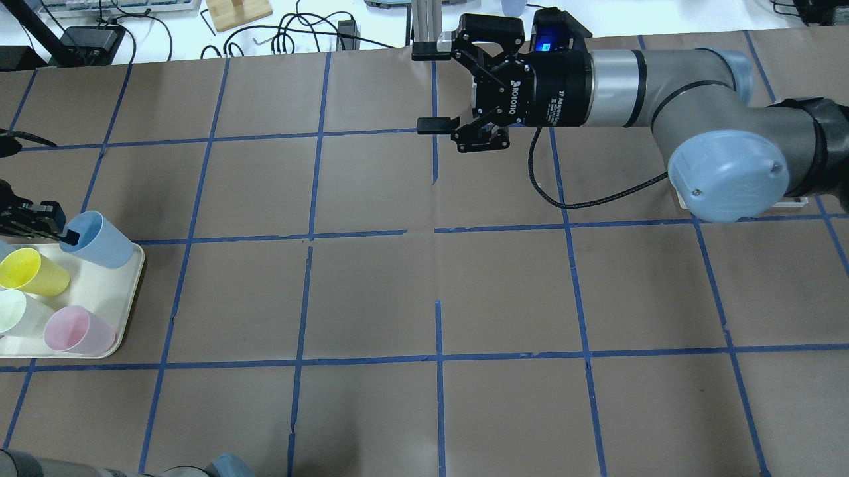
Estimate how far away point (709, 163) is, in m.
0.360
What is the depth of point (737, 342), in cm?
77.0
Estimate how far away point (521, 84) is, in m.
0.457
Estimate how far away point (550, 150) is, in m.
0.945
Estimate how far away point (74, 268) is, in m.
0.891
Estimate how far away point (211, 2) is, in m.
1.285
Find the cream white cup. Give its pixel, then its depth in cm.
(21, 314), 77.8 cm
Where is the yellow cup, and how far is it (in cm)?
(22, 269), 84.4 cm
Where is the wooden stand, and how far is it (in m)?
(225, 14), 1.260 m
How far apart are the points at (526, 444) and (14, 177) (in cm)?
116.5
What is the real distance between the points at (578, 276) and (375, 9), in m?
0.893
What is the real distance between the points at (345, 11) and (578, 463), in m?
1.182
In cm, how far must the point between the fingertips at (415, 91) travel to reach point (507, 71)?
9.7
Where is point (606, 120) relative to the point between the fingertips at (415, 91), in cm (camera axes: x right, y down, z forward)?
19.1, 3.6, -2.3
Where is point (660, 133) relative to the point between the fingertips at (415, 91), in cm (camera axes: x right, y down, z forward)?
22.6, 5.8, -6.0
